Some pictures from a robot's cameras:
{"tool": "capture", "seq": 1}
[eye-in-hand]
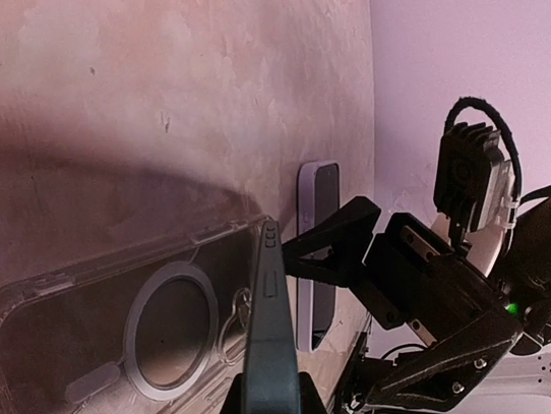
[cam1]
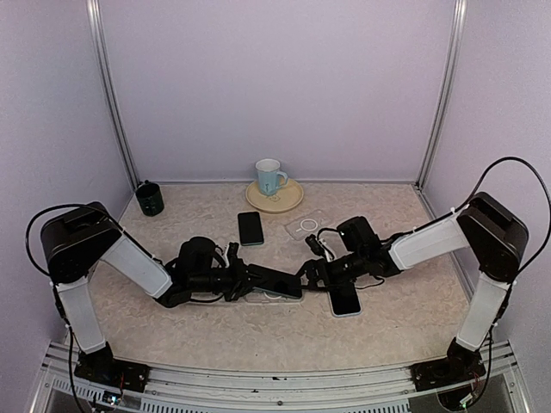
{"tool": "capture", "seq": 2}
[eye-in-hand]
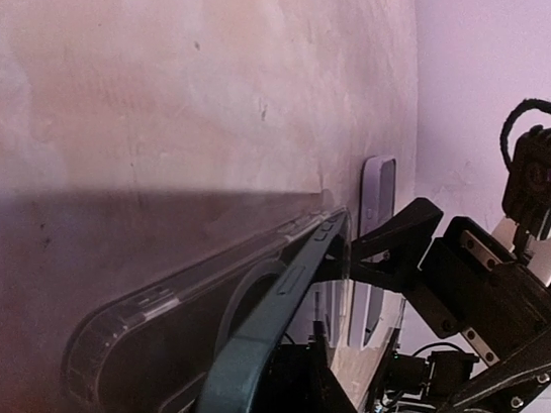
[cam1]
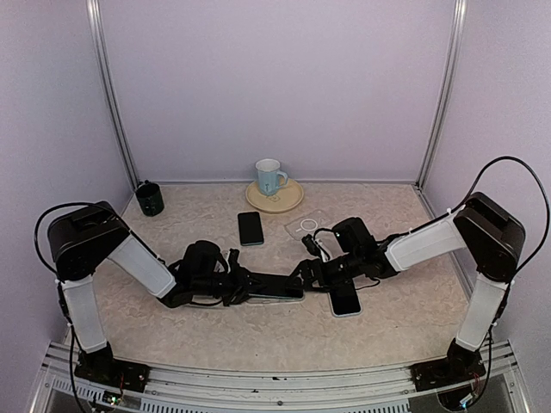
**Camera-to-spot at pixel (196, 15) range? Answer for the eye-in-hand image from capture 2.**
7.9 centimetres.

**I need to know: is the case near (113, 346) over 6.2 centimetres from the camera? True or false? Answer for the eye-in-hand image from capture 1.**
True.

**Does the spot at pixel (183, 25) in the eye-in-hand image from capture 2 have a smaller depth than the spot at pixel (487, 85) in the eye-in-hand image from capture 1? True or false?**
True.

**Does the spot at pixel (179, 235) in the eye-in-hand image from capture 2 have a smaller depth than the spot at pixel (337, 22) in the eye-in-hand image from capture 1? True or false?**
True.

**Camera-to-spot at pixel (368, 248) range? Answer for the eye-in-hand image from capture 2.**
19.8 centimetres.

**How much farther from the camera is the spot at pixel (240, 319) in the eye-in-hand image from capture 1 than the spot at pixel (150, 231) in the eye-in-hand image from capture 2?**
10.5 centimetres.

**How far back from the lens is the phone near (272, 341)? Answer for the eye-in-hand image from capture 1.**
7.9 centimetres.

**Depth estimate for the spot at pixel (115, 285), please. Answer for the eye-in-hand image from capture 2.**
6.7 centimetres.

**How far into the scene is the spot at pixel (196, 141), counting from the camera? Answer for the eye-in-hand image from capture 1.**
13.8 centimetres.

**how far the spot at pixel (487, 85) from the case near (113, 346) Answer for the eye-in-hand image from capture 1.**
72.8 centimetres.

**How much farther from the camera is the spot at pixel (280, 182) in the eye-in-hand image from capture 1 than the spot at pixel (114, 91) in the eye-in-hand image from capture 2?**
15.6 centimetres.

